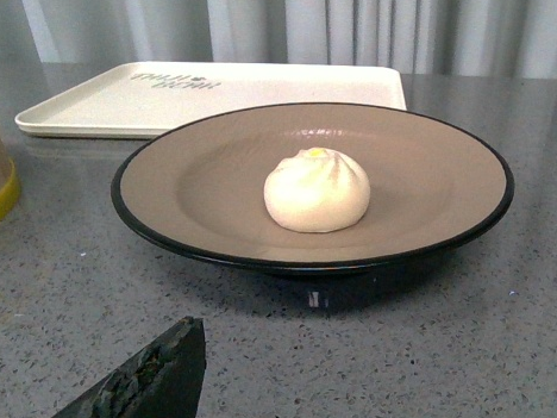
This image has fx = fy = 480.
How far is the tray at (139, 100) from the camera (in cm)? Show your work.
True size ≈ 38.0 cm
Opposite edges: (49, 100), (404, 100)
Size in the image = 404 - 49 = 355 px
Depth = focal length × true size / size in the image = 480 × 38.0 / 355 = 51.4 cm
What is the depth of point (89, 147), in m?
0.430
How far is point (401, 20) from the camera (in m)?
0.649
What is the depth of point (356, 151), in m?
0.346
